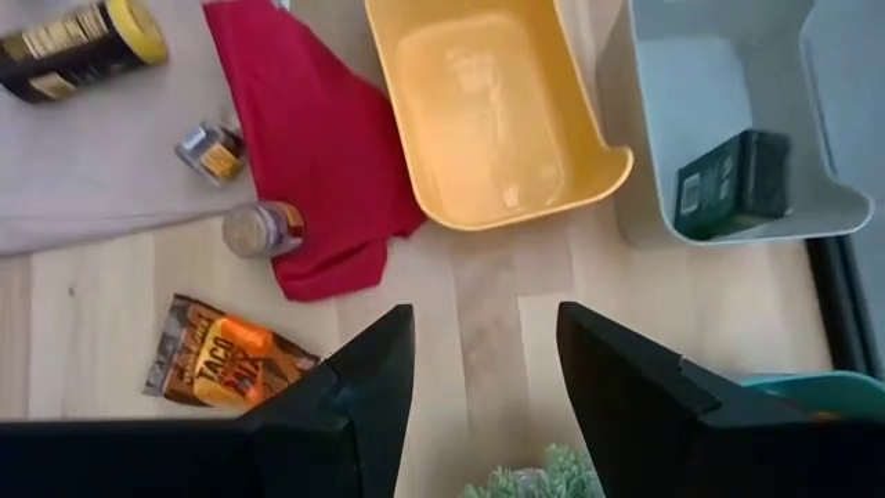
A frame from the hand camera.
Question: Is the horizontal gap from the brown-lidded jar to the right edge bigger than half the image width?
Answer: yes

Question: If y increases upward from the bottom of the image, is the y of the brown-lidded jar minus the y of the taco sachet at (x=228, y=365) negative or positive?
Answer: positive

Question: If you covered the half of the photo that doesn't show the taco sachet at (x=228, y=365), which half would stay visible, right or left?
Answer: left

